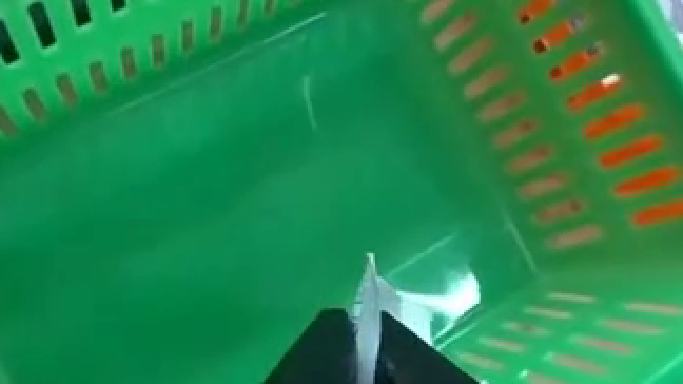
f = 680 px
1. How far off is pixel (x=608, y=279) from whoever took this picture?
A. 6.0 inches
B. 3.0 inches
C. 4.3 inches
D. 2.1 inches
A.
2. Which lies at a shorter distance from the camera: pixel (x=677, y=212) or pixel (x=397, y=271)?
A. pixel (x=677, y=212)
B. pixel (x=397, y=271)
A.
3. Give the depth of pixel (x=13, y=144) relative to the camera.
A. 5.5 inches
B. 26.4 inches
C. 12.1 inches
A.
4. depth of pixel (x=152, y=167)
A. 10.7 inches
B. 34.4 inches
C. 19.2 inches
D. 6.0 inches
D.
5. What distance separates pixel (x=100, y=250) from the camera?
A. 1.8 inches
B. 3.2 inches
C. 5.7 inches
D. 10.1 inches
C.
